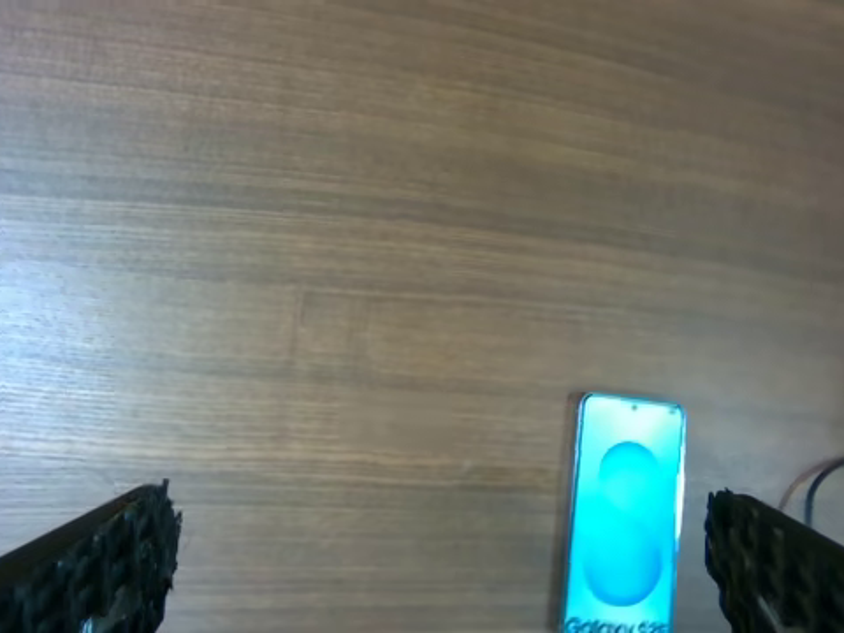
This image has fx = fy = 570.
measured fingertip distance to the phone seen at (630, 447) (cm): 27.9
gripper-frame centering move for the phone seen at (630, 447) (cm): 10.9 right / 15.2 down
